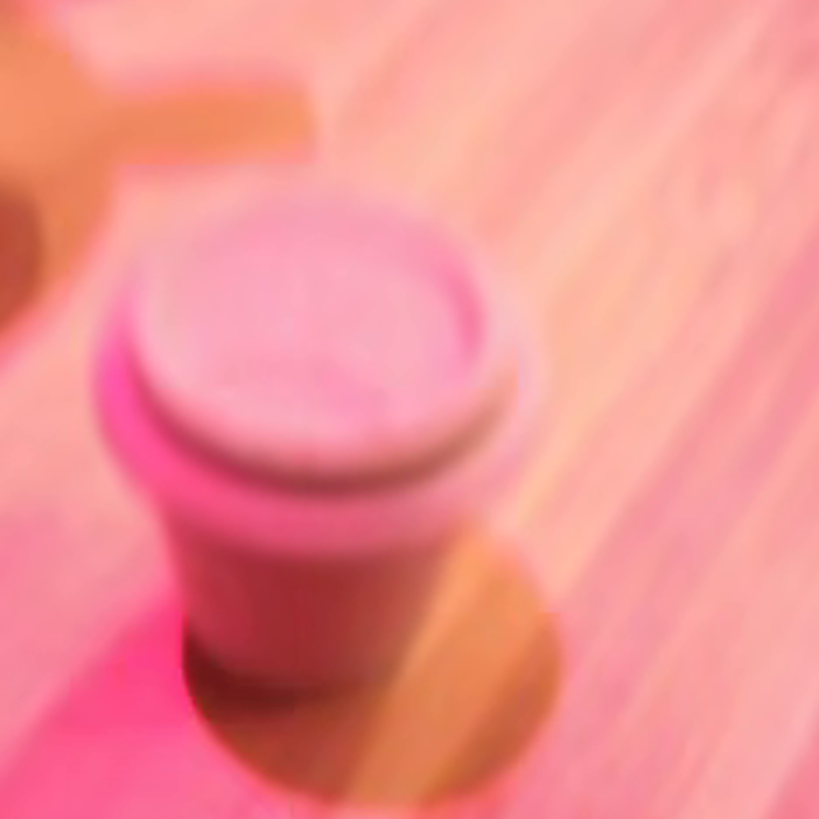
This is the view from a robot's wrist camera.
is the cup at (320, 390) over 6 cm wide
no

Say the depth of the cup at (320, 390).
The camera is 12.1 cm from the cup at (320, 390).

